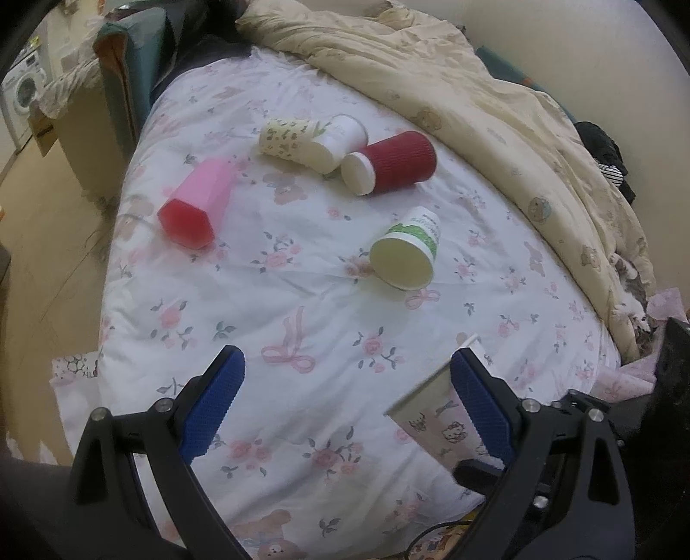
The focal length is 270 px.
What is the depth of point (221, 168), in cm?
25.4
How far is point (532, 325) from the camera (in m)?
0.32
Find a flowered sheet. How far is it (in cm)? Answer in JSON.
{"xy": [307, 471], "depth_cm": 17.6}
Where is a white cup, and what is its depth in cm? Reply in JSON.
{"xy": [403, 255], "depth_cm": 26.2}
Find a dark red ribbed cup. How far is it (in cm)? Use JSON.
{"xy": [396, 162], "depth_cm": 32.3}
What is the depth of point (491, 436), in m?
0.07
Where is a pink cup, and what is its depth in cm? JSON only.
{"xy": [192, 213], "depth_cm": 21.0}
